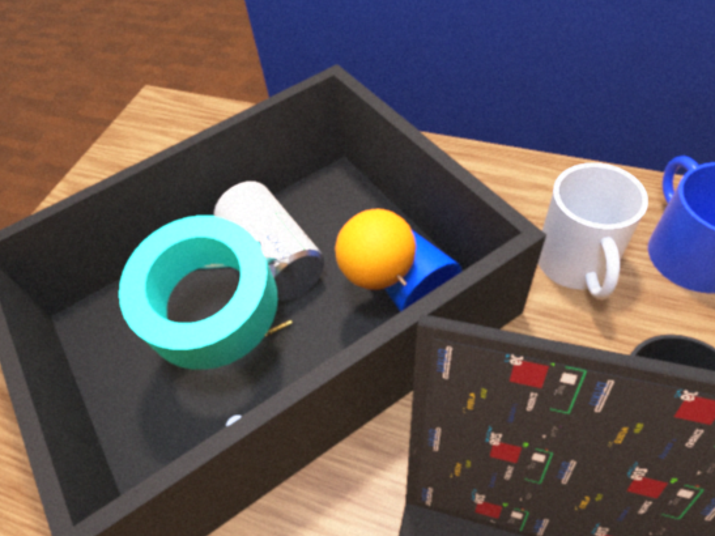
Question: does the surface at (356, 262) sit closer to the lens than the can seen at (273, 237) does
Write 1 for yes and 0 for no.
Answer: 1

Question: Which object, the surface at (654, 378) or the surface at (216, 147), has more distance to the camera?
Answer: The surface at (216, 147)

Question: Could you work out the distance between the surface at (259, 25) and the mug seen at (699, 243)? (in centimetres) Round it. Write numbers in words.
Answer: Eighty-six centimetres

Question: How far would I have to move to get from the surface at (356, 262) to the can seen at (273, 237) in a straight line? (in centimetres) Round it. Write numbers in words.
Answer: Eleven centimetres

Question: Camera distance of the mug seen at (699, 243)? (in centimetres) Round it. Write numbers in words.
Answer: Fifty centimetres

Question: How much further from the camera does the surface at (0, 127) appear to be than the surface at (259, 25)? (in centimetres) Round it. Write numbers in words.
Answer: One hundred eight centimetres

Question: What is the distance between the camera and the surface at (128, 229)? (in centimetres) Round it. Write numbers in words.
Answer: Fifty-six centimetres

